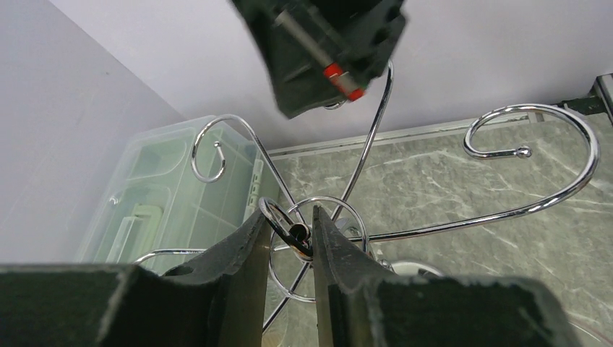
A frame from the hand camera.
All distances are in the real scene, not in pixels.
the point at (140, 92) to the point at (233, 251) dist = 23.0 inches
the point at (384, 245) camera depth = 18.7 inches
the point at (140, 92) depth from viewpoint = 22.5 inches
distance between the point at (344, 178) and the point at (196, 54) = 12.8 inches
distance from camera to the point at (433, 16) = 16.0 inches
